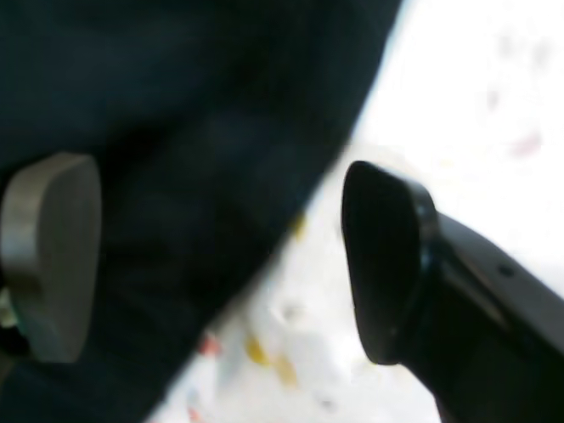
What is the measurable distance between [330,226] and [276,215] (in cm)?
2.0

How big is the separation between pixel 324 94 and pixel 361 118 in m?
0.015

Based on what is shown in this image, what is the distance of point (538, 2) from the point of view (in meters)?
0.161

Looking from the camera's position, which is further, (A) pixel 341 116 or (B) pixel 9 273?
(A) pixel 341 116

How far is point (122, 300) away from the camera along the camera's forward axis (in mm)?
186

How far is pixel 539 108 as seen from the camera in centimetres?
16.2

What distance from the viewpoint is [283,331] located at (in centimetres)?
18.0

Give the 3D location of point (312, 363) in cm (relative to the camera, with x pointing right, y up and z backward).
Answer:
(1.1, -5.8, -17.8)

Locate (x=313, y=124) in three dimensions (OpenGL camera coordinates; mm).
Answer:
(10, 31, -173)

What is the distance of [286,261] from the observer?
0.178 metres

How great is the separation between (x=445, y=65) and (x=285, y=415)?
0.138 m

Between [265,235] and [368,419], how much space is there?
77 millimetres

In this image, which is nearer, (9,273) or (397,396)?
(9,273)

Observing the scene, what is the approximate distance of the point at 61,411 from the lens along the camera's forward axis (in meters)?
0.196

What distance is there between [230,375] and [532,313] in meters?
0.139

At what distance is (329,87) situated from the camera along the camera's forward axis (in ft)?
0.563

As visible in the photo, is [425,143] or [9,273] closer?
[9,273]

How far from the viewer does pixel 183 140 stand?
0.172 m

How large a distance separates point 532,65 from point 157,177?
0.131 m

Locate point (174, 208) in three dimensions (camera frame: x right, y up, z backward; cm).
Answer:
(-4.3, 0.1, -17.9)

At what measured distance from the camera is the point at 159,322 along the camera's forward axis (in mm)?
187
